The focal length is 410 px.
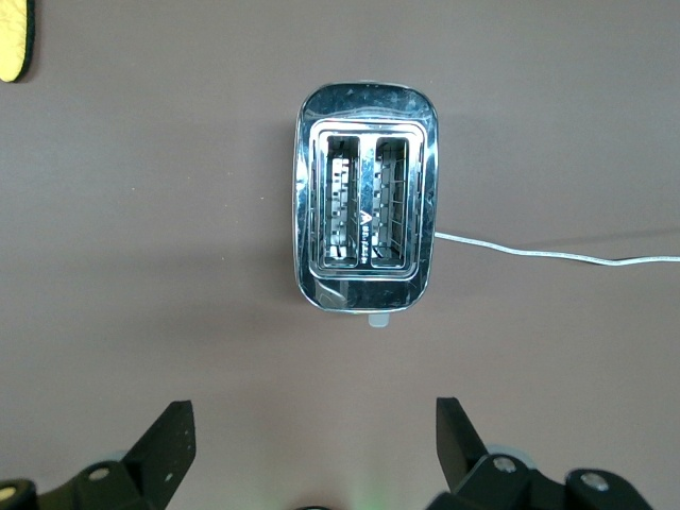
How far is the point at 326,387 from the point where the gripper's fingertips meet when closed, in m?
0.523

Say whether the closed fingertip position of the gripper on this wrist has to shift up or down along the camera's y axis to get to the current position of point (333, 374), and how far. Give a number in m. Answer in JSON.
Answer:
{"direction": "down", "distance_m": 0.130}

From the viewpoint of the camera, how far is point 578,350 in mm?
668

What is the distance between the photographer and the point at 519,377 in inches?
26.47

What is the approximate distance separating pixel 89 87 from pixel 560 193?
710mm

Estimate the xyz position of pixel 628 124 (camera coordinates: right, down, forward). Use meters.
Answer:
(0.430, -0.199, 0.613)

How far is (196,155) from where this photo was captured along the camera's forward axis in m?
0.599

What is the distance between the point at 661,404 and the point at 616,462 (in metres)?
0.126

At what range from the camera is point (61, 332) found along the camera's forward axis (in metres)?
0.633

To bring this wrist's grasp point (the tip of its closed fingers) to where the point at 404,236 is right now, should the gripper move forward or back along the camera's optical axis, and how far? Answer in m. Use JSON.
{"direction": "forward", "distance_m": 0.291}

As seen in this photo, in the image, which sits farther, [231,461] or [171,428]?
[231,461]

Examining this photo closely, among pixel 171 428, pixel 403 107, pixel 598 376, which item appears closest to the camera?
pixel 171 428

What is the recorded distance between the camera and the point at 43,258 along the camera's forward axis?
613 millimetres

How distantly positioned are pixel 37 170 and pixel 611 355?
936mm

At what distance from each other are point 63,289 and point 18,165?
0.191 meters

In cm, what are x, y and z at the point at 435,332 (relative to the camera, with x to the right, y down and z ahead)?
(14.7, 12.0, 65.5)

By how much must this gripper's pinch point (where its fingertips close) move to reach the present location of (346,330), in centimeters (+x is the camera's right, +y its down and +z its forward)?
(1.7, 5.7, 48.7)

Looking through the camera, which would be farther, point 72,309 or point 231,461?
point 231,461

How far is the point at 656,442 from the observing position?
0.699 metres

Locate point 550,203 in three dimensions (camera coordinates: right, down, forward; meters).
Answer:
(0.320, -0.082, 0.629)

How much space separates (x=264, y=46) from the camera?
0.579 meters

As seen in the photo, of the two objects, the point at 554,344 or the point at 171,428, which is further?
the point at 554,344

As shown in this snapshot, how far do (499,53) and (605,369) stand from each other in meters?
0.530

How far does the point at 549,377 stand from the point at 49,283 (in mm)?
806

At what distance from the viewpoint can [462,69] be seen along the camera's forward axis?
0.593 meters

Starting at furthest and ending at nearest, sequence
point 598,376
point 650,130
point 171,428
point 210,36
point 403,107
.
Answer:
point 598,376, point 650,130, point 210,36, point 403,107, point 171,428

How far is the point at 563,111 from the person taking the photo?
60.7 centimetres
